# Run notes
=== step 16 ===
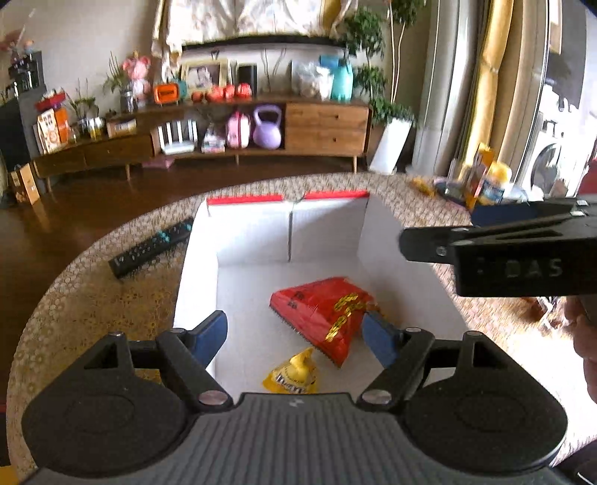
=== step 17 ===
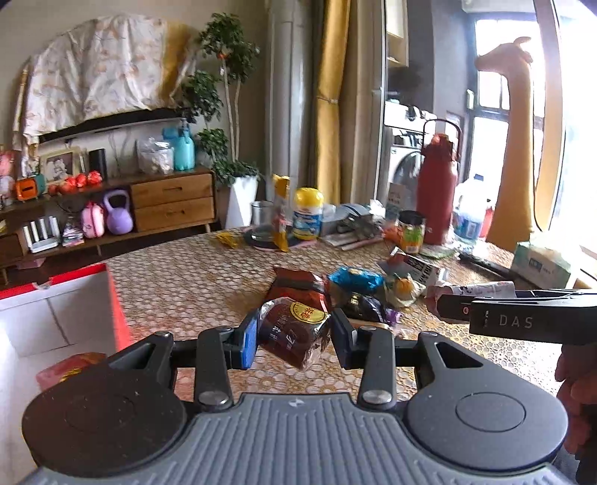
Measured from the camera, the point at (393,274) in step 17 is 0.4 m away.
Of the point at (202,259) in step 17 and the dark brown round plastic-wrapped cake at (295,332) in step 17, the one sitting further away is the point at (202,259) in step 17.
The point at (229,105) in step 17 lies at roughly 1.6 m from the camera.
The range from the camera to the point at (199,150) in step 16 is 1.6 m.
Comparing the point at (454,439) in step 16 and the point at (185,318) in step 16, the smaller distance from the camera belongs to the point at (454,439) in step 16.
